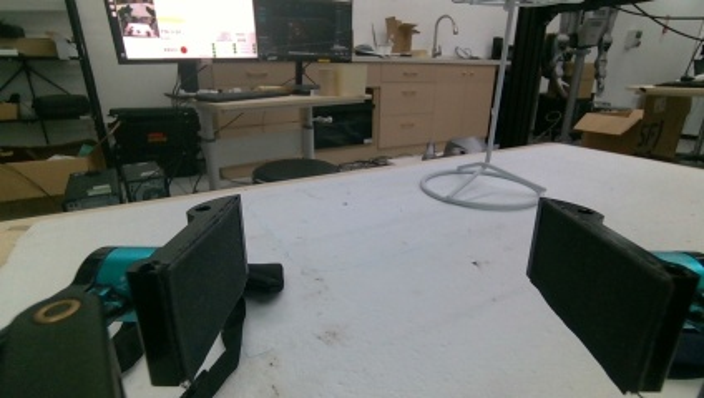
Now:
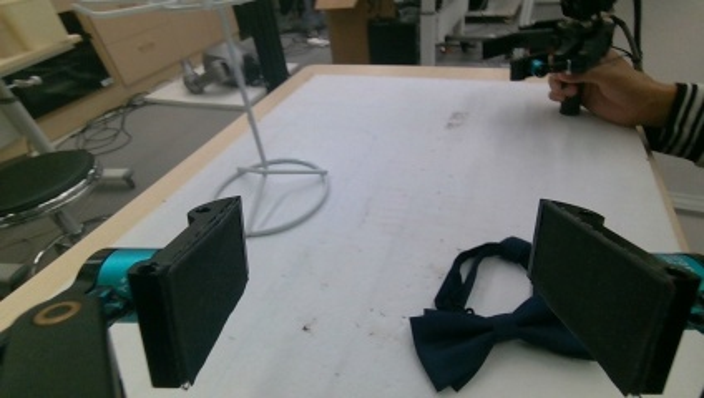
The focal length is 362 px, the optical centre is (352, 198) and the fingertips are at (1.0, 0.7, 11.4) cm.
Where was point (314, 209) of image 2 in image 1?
[520, 207]
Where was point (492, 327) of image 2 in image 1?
out of view
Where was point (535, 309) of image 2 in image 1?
out of view
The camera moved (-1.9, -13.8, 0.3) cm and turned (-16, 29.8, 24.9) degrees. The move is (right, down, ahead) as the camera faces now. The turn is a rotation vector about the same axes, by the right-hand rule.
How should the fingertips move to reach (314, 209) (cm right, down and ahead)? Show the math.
In image 1: (520, 207)
Lens distortion: small
Corrected for the turn = (520, 207) rotated by (16, -29.8, -24.9) degrees = (295, 79)
Shift in y = 79 − 209 = -130 px
Pixels from centre = 79 − 198 = -119 px
Depth = (focal length × move down − pixels from centre × move ahead) ÷ shift = (362 × (-13.8) − (-119) × 0.3) ÷ (-130) = (-4995.6 − (-35.7)) ÷ (-130) = -4959.9 ÷ (-130) = 38.2 cm
Right of the camera = (x − centre x) × depth ÷ focal length = (314 − 352) × 38.2 ÷ 362 = -4.0 cm
Down from the camera = (y − centre y) × depth ÷ focal length = (209 − 198) × 38.2 ÷ 362 = 1.2 cm
From the fingertips = (right, down, depth) − fingertips = (-4.0, 1.2, 38.2) − (1.0, 0.7, 11.4) = (-5.0, 0.5, 26.8) cm
Between the fingers? no
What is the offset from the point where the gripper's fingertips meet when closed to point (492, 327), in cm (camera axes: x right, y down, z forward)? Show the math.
In image 1: out of view, so can't triangulate
Depth ≈ 23.6 cm
Right of the camera = (x − centre x) × depth ÷ focal length = (492 − 352) × 23.6 ÷ 362 = 9.1 cm
Down from the camera = (y − centre y) × depth ÷ focal length = (327 − 198) × 23.6 ÷ 362 = 8.4 cm
From the fingertips = (right, down, depth) − fingertips = (9.1, 8.4, 23.6) − (1.0, 0.7, 11.4) = (8.1, 7.7, 12.2) cm
Between the fingers? no
